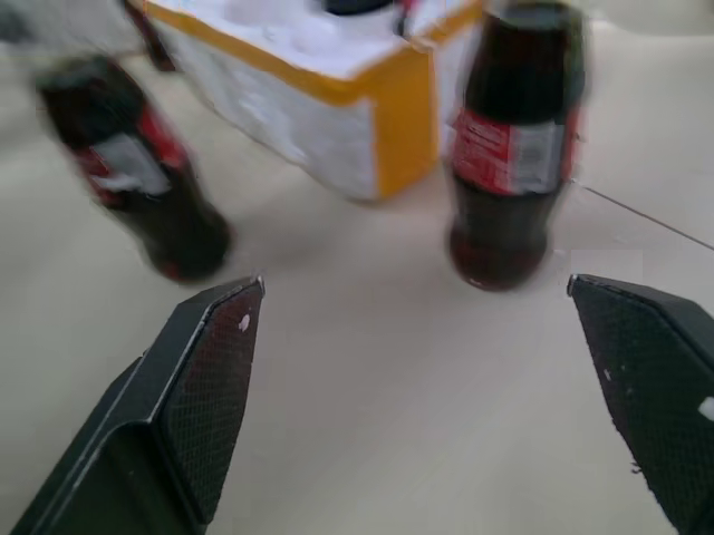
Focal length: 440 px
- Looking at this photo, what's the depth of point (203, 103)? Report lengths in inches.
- 16.0 in.
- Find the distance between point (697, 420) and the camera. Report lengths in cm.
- 6.3 cm.
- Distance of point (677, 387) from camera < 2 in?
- No.
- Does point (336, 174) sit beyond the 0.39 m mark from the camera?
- No.
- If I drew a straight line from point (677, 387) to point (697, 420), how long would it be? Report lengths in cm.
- 0.5 cm.
